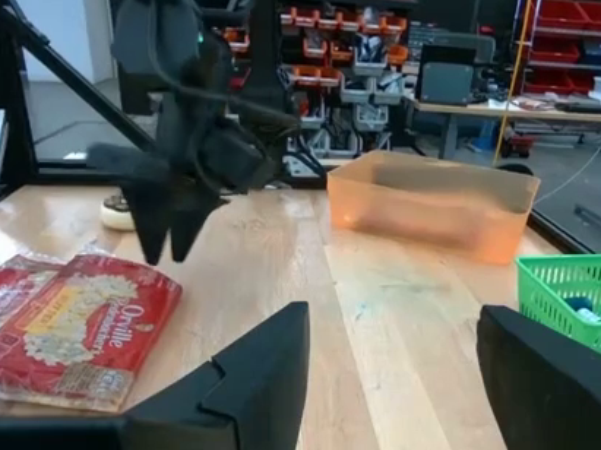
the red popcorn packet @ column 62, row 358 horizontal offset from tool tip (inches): left by 8
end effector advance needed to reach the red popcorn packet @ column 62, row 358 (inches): 7
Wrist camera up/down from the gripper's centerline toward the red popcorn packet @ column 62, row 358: down
